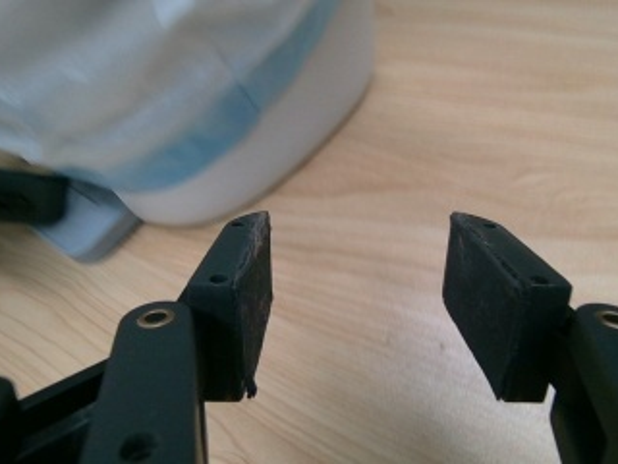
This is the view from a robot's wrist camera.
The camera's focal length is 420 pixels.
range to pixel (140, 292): 18.6 centimeters.
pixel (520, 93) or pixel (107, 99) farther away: Pixel (520, 93).
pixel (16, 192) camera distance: 18.5 centimeters.
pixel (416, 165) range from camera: 20.3 centimeters.
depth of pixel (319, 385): 14.7 centimeters.
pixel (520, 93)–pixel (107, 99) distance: 20.1 centimeters.
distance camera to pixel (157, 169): 16.3 centimeters.
